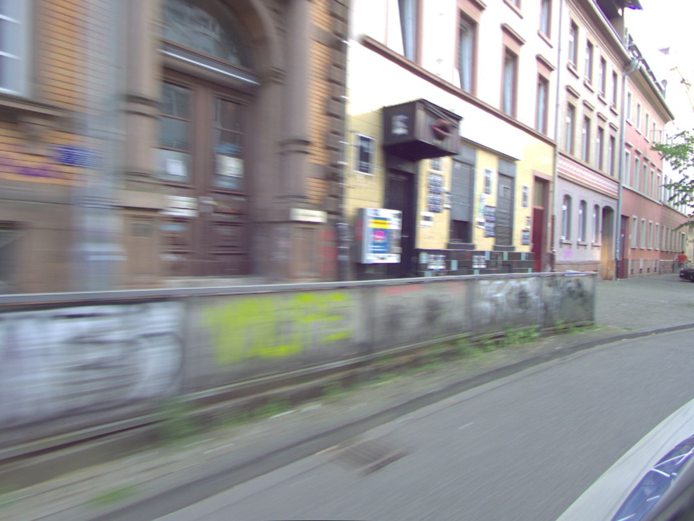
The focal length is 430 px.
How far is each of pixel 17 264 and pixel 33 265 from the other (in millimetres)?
140

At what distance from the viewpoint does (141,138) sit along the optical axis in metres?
4.98

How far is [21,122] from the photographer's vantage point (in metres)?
4.45

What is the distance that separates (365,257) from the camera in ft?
26.8

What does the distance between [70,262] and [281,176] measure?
341cm

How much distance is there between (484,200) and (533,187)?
11.8 ft

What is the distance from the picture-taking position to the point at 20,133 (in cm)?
446

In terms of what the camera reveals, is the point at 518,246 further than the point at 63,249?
Yes

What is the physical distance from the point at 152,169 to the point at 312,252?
107 inches

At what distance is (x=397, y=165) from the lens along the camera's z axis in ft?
31.1

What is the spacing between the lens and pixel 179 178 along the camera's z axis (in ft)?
20.8

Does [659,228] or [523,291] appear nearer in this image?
[523,291]

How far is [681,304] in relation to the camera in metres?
12.7

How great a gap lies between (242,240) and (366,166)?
9.86ft

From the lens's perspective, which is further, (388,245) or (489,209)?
(489,209)

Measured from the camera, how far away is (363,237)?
27.0ft

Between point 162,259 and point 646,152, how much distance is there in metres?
31.5

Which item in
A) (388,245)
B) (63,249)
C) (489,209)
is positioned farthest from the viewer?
(489,209)

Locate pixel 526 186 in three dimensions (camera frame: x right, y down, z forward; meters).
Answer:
(5.78, -2.30, 14.34)

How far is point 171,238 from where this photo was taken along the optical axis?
20.5ft

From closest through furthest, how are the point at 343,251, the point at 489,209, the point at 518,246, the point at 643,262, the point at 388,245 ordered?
the point at 343,251 → the point at 388,245 → the point at 489,209 → the point at 518,246 → the point at 643,262

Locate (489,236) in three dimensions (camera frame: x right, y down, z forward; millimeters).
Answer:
(4124, -670, 12828)

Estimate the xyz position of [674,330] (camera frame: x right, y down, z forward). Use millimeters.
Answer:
(6669, 1365, 9278)
